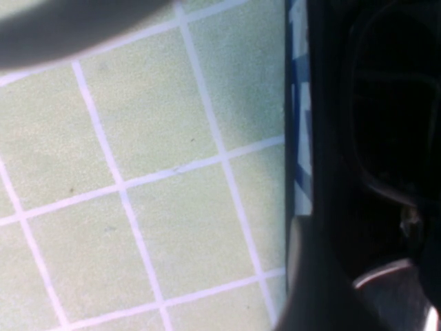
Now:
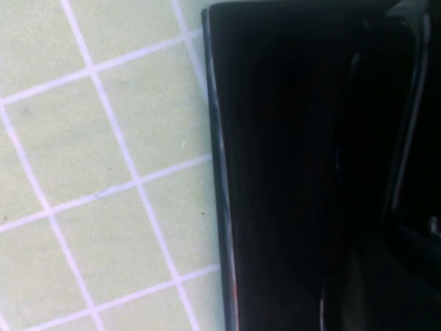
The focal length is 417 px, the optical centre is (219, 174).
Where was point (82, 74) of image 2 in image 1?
[170, 26]
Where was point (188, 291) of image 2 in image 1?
[273, 291]
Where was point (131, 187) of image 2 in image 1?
[215, 163]
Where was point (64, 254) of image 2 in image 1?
[134, 236]
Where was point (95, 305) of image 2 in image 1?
[164, 298]
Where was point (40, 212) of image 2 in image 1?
[111, 186]
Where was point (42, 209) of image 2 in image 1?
[113, 182]
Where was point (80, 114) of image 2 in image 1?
[164, 73]
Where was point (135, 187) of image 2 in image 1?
[220, 163]
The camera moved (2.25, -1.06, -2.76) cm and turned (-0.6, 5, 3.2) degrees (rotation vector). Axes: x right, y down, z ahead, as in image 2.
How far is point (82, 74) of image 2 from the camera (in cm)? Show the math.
Same point in image 1: (170, 26)
Lens distortion: small
With the camera's turn undone = (170, 26) rotated by (0.6, -5, -3.2) degrees = (124, 23)
Disparity in y = 23 − 74 = -51 px
Pixels from centre = 23 − 174 = -151 px
Depth = (focal length × move down − pixels from centre × move ahead) / disparity = (417 × (-1.06) − (-151) × (-2.76)) / (-51) = (-442.02 − 416.76) / (-51) = -858.78 / (-51) = 16.8 cm
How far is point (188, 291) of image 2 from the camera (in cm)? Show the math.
Same point in image 1: (273, 291)
Lens distortion: small
With the camera's turn undone = (273, 291) rotated by (0.6, -5, -3.2) degrees = (242, 283)
Disparity in x = 242 − 188 = 54 px
Pixels from centre = 242 − 219 = 23 px
Depth = (focal length × move right − pixels from centre × move ahead) / disparity = (417 × 2.25 − 23 × (-2.76)) / 54 = (938.25 − (-63.48)) / 54 = 1001.73 / 54 = 18.6 cm
